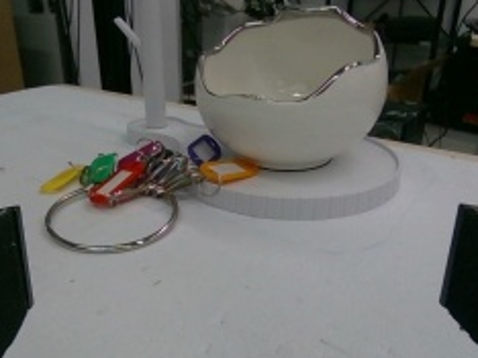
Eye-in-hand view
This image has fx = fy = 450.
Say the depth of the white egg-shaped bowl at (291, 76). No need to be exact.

Estimated at 36 centimetres.

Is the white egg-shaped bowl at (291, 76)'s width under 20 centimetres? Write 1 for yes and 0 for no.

1

